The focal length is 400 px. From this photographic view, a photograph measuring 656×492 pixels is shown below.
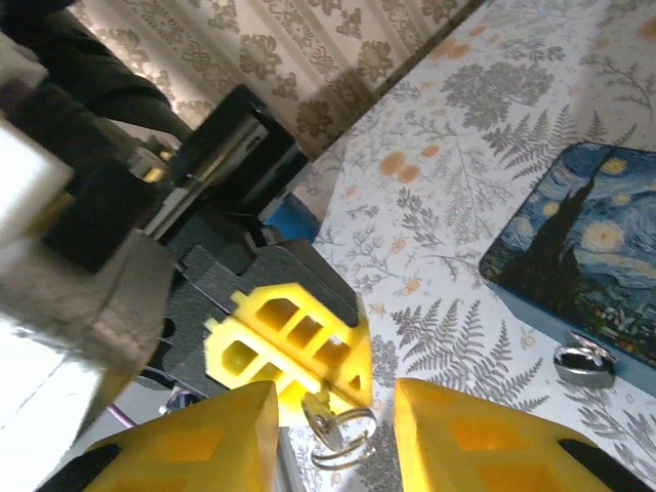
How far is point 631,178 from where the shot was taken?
256mm

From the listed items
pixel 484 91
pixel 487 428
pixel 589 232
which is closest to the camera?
pixel 487 428

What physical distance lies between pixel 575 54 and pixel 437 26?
0.306 metres

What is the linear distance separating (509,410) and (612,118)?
0.407 metres

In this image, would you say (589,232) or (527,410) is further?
(527,410)

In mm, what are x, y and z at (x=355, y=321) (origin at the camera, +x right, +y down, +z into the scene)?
(8, 24, 128)

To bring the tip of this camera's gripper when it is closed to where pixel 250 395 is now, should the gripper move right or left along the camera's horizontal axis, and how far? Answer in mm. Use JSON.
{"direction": "left", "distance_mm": 18}

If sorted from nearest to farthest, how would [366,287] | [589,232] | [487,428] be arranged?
1. [487,428]
2. [589,232]
3. [366,287]

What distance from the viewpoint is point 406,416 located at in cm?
7.8

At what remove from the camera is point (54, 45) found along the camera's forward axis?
12.6 cm

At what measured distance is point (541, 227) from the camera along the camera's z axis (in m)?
0.278

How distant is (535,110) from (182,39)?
479mm

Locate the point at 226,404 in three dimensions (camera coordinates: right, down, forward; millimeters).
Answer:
(-20, 31, 77)

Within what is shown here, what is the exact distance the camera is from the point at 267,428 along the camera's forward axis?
0.080 metres

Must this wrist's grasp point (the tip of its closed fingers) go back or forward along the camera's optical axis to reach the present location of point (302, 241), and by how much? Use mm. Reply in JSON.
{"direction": "forward", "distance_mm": 52}

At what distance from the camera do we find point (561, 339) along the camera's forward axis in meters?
0.279

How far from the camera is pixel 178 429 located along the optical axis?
7.1 cm

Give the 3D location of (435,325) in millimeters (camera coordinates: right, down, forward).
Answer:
(97, 74, 373)

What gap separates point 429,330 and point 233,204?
0.286 m

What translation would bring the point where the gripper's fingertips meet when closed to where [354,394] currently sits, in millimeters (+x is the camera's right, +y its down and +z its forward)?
(7, 15, 42)

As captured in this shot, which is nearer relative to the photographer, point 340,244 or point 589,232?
point 589,232

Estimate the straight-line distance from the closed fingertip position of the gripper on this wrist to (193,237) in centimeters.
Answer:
5.7

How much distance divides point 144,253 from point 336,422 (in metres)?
0.090

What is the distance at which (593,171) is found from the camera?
0.901 feet

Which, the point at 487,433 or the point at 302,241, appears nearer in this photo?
the point at 487,433

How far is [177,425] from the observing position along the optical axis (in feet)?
0.232

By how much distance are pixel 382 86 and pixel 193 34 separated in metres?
0.323
